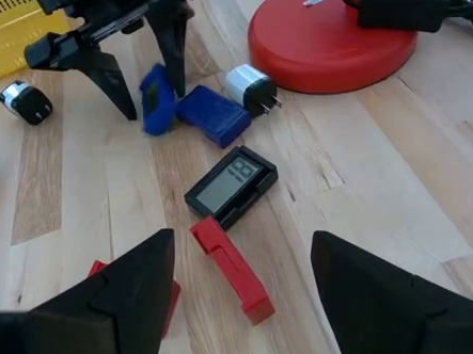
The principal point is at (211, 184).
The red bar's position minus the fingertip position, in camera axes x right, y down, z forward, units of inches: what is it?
(0.0, 1.1, 3.3)
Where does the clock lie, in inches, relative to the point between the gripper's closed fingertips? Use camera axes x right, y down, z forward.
(0.2, -0.7, 5.5)
